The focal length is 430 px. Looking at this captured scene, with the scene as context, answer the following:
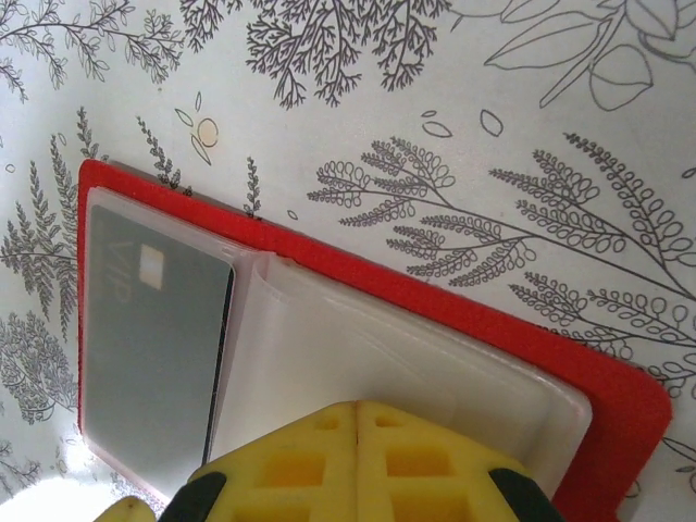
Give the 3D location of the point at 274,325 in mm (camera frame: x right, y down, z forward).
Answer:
(-19, 16, 103)

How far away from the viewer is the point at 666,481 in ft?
0.245

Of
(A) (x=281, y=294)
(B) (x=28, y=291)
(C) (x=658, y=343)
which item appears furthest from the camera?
(B) (x=28, y=291)

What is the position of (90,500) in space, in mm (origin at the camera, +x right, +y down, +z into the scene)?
(-110, 102, 178)

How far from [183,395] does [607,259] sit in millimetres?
111

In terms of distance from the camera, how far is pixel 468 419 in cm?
8.5

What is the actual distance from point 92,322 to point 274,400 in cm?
7.1

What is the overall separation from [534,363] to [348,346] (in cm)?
3.9

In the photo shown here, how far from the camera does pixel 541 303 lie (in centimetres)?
8.0

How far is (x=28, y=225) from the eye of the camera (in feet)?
0.535

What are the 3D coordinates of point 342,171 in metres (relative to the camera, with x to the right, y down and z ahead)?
(-0.002, -0.020, 0.095)

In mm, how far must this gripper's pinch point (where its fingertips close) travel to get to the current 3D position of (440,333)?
28

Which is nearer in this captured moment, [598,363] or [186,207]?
[598,363]

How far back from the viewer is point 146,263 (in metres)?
0.117

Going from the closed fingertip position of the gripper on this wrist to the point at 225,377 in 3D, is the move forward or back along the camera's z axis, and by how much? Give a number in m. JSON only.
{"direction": "forward", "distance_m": 0.020}

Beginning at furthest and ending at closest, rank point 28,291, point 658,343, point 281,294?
point 28,291 → point 281,294 → point 658,343

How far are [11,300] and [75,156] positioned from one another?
0.278 feet

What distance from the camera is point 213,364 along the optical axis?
0.113m

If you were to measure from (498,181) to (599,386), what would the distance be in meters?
0.042

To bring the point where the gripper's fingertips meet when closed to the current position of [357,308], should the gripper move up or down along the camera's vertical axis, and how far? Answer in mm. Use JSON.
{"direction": "up", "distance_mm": 25}

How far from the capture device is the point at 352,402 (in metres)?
0.088

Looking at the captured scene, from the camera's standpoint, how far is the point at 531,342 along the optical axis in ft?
0.264

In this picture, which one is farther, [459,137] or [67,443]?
[67,443]

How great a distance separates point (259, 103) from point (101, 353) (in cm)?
9.6

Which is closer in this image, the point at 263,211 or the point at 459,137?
the point at 459,137

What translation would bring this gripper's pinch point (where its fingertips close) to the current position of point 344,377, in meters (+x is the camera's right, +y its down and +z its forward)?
(-0.003, -0.009, 0.004)

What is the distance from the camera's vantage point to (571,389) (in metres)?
0.077
